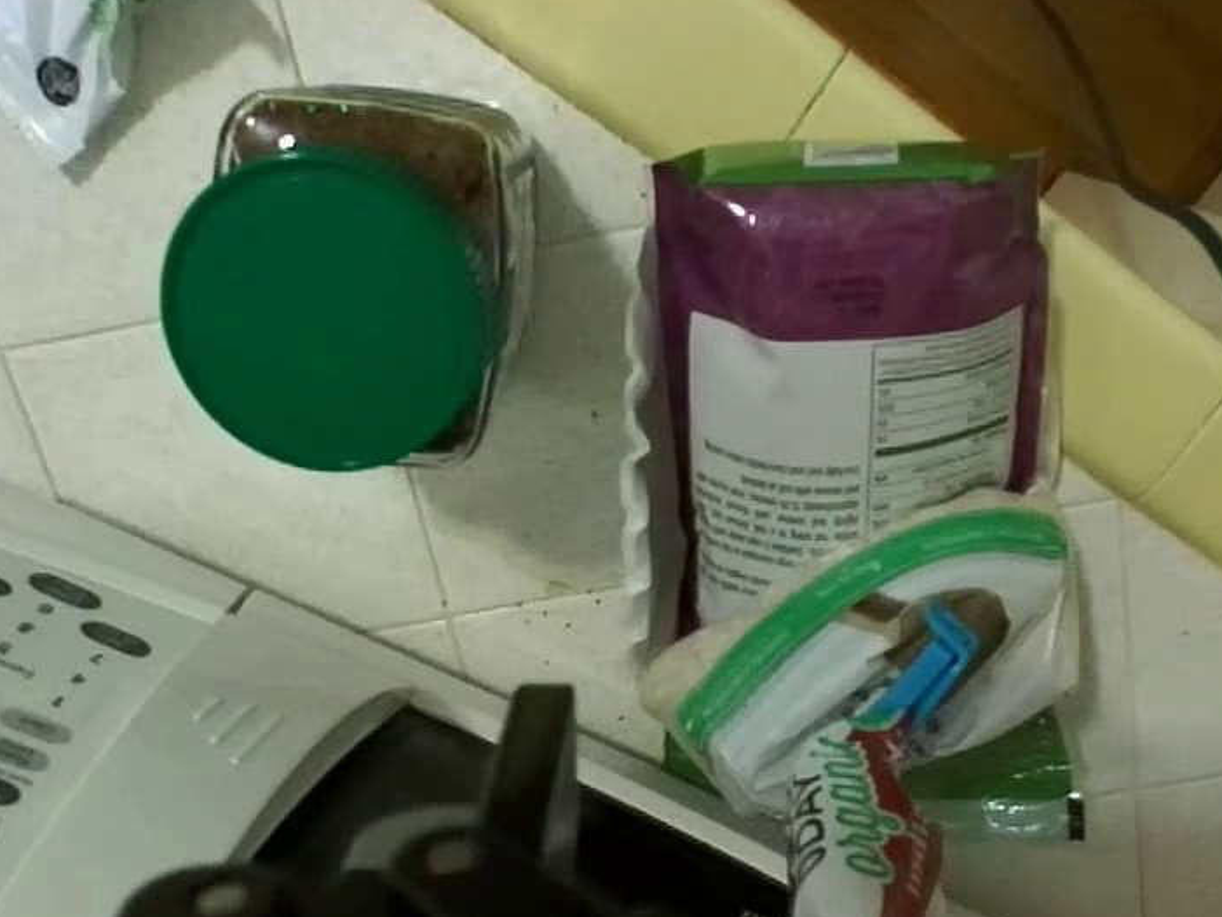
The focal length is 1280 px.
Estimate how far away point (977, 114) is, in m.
1.205
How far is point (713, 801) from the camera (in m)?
0.422
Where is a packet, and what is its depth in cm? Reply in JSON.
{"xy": [28, 20], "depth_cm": 34.3}
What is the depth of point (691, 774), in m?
0.431
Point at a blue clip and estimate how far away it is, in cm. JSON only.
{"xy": [928, 682], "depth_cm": 31.5}
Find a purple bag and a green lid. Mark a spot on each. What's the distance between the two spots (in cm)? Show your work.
Purple bag: pixel (849, 250), depth ≈ 31.3 cm
Green lid: pixel (332, 328), depth ≈ 26.5 cm
Gap in the image plane ≈ 11.8 cm
Depth gap = 31.3 − 26.5 = 4.8 cm
Distance = √(gap in the image plane² + depth gap²) = √(11.8² + 4.8²) = 12.7 cm
